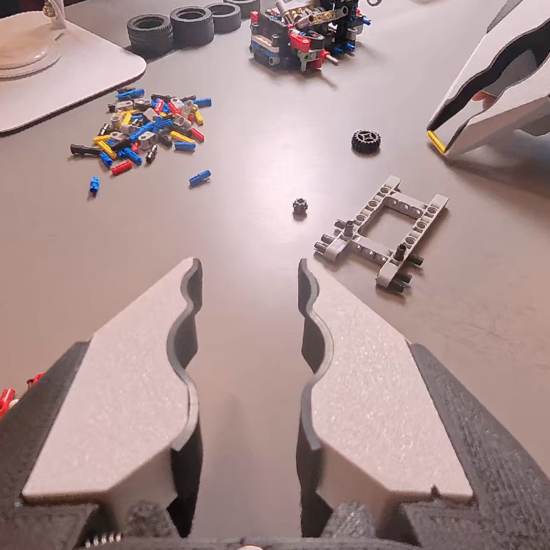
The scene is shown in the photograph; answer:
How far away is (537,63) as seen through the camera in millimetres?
297

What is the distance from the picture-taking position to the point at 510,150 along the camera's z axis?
1.026 feet

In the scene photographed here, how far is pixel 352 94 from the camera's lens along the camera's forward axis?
365 millimetres

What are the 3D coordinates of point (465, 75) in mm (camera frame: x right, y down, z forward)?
(128, -134, 290)

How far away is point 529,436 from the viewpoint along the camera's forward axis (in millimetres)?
175

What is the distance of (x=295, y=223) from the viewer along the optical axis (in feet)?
0.845

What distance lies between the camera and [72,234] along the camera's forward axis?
0.805ft

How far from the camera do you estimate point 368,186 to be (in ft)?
0.928

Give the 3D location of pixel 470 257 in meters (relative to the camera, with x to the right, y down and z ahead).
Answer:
(0.114, -0.008, 0.243)

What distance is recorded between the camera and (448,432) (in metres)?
0.073

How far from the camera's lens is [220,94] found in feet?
1.186

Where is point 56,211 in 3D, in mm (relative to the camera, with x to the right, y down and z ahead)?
(-146, -41, 259)

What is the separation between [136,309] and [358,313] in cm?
5.9
